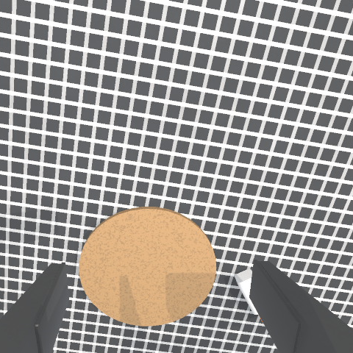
(1) Is the coaster near (147, 266) within 0.04 metres of the gripper's line of approach?
Solution: No.
(2) If the hand keeps moving straight where it points, how far until the fingertips are level with the coaster near (147, 266)? Reply in plain English.
Solution: Around 0.089 metres to go.
